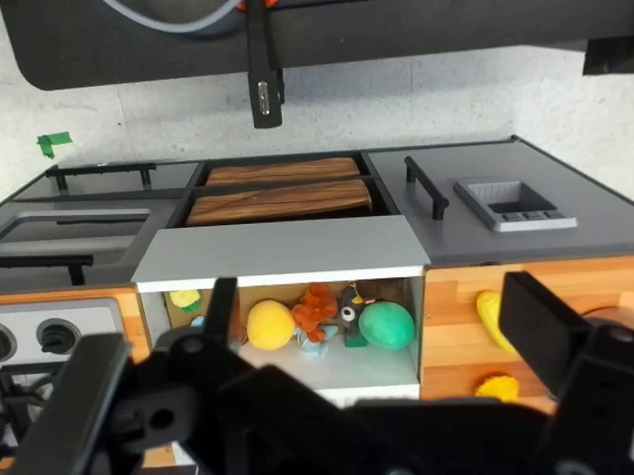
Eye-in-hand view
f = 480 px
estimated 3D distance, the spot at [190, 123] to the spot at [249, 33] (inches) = 32.3
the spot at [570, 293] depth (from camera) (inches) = 22.3
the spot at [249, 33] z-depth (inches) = 12.5
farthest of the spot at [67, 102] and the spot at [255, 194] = spot at [67, 102]
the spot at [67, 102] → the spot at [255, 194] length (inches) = 21.3
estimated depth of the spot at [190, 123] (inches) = 42.9
